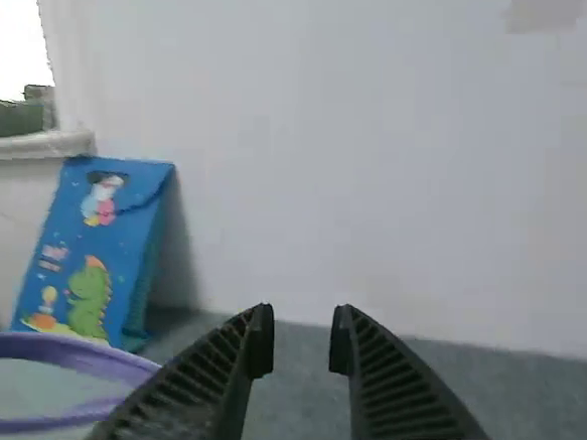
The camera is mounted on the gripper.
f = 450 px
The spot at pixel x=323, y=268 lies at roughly 55 centimetres from the camera.
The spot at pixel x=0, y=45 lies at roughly 83 centimetres from the camera.
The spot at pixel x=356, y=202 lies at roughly 50 centimetres from the camera.
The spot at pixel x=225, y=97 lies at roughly 53 centimetres from the camera.
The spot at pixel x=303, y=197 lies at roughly 53 centimetres from the camera.
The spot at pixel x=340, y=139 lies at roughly 49 centimetres from the camera.
